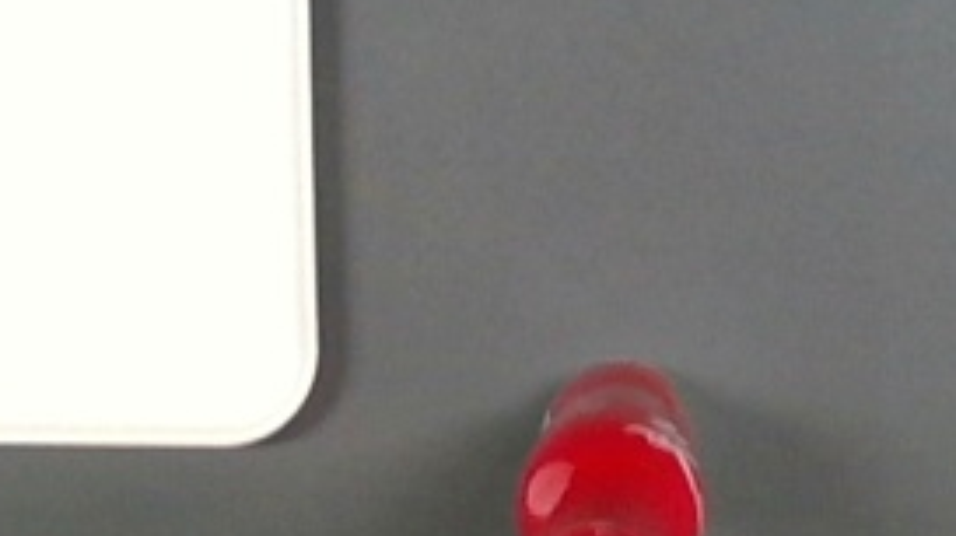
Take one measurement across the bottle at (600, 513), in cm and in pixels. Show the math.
True span ≈ 5.0 cm
Edge pixels: (516, 513), (702, 513)
Span in pixels = 702 − 516 = 186 px
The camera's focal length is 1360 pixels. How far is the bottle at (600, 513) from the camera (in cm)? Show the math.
Depth = focal length × true span / span in pixels = 1360 × 5.0 / 186 = 36.6 cm
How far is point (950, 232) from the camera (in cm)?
46.4
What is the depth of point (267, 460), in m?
0.481
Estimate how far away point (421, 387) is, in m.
0.477
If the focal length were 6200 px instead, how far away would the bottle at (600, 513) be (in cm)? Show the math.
Depth = focal length × true span / span in pixels = 6200 × 5.0 / 186 = 166.7 cm
